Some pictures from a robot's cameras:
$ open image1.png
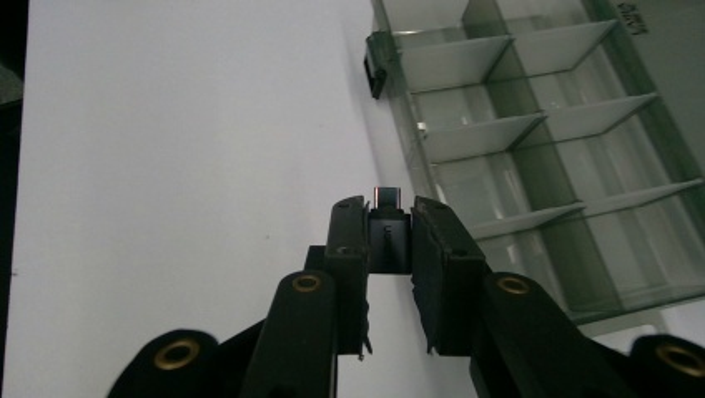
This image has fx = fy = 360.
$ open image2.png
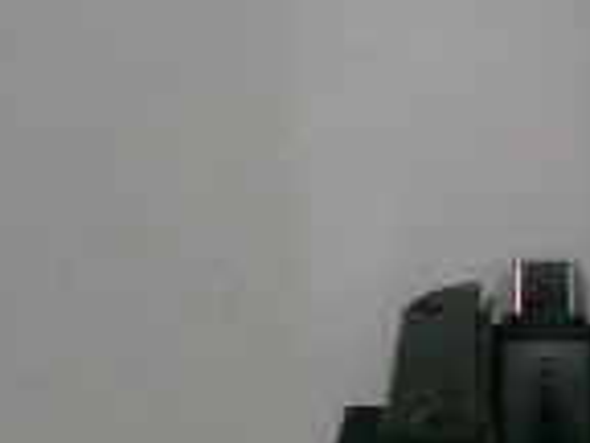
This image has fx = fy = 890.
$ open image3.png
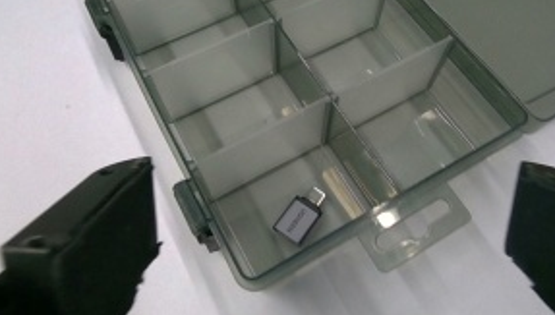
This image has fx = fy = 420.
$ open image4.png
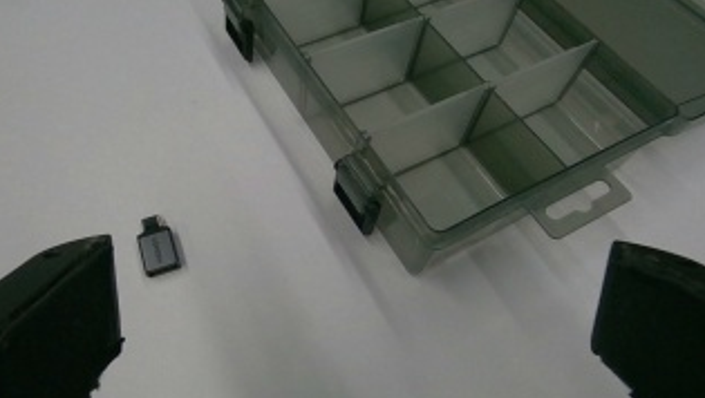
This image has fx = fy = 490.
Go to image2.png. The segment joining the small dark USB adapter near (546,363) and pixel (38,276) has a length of 3 in.
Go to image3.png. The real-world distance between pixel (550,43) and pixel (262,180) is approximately 7 in.
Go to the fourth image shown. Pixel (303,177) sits 9 in from the camera.
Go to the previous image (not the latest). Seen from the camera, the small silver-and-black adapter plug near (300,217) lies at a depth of 7 in.
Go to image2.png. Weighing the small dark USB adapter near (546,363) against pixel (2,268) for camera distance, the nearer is the small dark USB adapter near (546,363).
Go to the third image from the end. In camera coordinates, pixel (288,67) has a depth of 5 in.
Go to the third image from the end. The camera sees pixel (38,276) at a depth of 5 in.
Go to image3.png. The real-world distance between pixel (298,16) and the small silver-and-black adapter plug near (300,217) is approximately 4 in.
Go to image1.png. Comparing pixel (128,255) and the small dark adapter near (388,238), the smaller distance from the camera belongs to the small dark adapter near (388,238).
